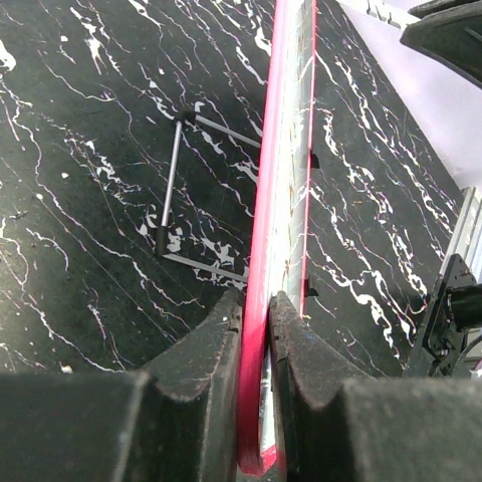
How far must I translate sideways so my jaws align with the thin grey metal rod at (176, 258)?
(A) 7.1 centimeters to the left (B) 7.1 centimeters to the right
A

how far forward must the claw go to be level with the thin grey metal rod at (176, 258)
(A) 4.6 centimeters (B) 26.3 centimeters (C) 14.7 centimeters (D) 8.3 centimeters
C

